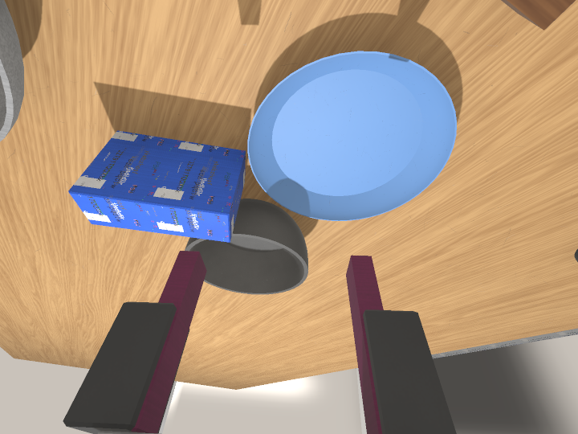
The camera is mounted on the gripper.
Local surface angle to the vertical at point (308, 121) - 90 deg
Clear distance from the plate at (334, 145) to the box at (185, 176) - 7 mm
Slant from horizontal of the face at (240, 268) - 76 deg
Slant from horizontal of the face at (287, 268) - 79 deg
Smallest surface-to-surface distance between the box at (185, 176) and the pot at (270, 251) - 8 mm
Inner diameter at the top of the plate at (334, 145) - 144 mm
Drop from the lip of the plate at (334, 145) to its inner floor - 17 mm
